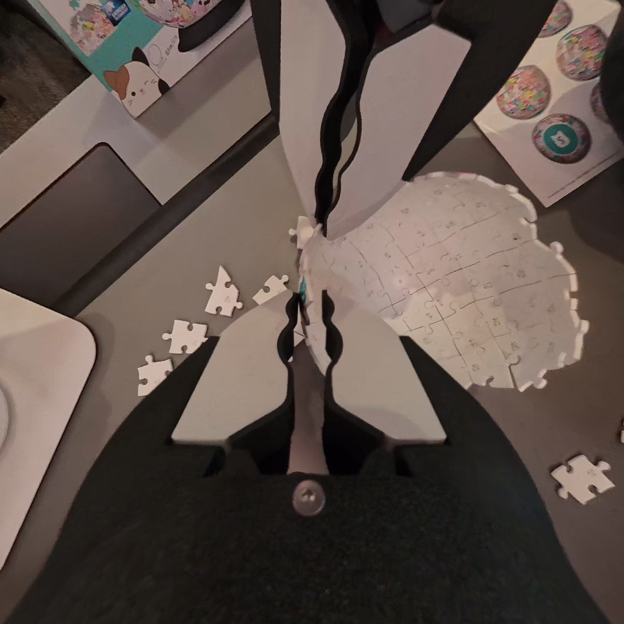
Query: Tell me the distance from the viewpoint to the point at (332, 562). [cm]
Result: 4.2cm
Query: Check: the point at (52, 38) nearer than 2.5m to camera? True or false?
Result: true
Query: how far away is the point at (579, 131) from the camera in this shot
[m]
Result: 0.218m
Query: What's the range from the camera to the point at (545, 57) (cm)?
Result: 22.5cm
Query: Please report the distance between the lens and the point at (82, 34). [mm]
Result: 189mm
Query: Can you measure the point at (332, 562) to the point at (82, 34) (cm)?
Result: 32.3cm
